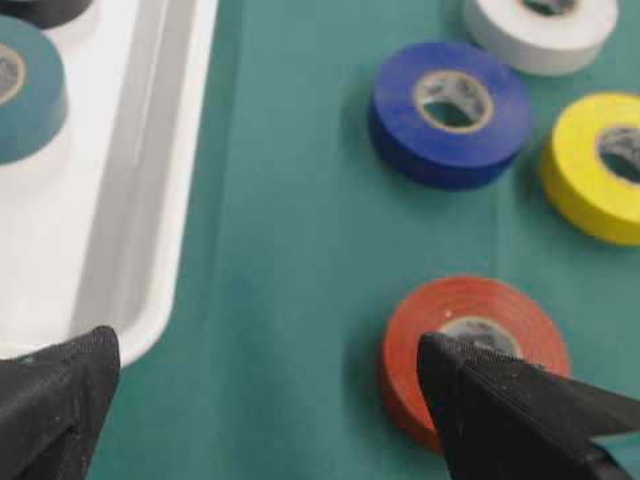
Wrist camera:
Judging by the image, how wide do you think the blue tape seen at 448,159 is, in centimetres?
About 7.3 cm, judging by the image.
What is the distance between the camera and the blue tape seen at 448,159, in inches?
The camera is 14.8 in from the blue tape seen at 448,159.
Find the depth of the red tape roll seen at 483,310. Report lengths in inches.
About 13.6 in.
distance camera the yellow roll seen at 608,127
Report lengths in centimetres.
Close to 39.4 cm.
